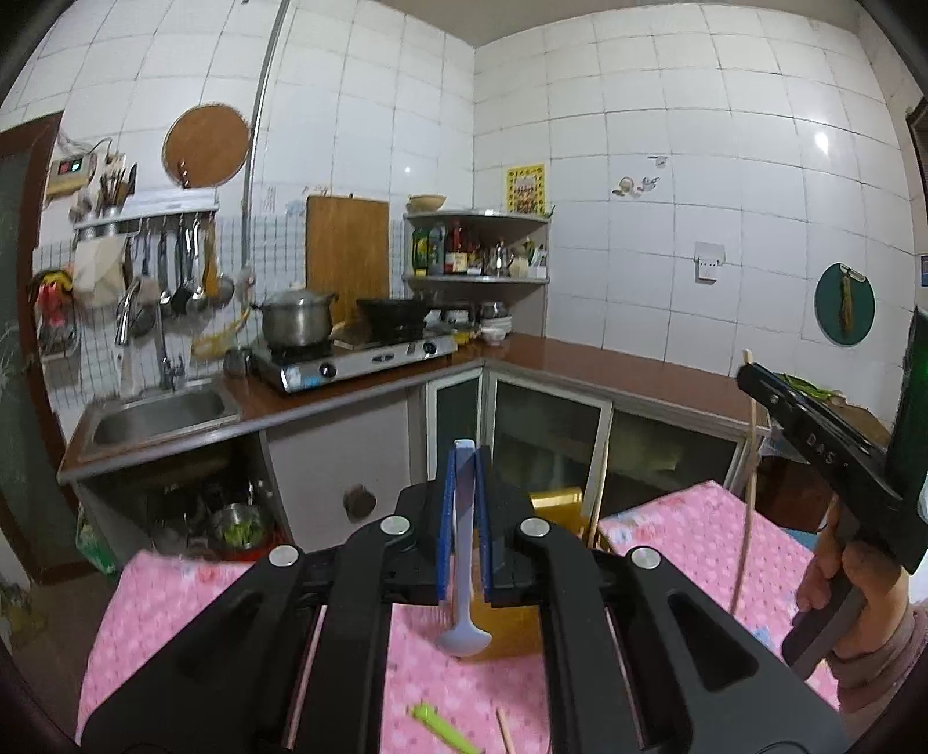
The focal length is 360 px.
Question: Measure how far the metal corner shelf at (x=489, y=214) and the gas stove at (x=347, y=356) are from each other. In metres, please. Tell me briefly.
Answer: roughly 0.989 meters

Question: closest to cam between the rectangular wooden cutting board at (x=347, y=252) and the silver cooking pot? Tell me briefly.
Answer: Going with the silver cooking pot.

